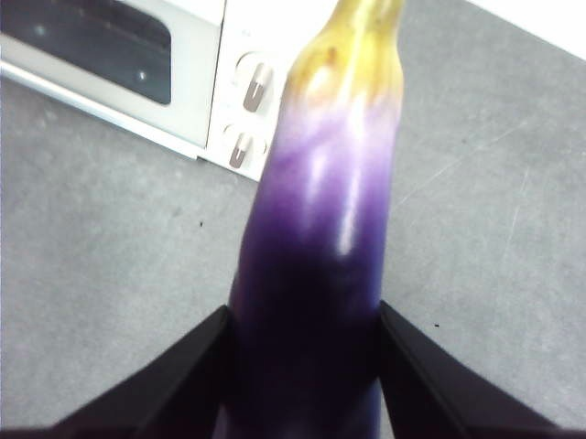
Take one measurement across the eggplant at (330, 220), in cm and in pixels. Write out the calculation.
Actual size ≈ 3.4 cm
Edges: (250, 215), (385, 224)
Size in the image = sqrt((385 - 250)^2 + (224 - 215)^2) = 135 px
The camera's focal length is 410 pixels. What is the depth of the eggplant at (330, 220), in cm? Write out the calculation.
Depth = focal length * actual size / size in the image = 410 * 3.4 / 135 = 10.3 cm
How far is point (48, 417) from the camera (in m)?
0.293
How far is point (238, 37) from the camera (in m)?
0.253
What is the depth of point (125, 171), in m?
0.388
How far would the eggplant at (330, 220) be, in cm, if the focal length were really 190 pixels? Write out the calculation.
Depth = focal length * actual size / size in the image = 190 * 3.4 / 135 = 4.8 cm
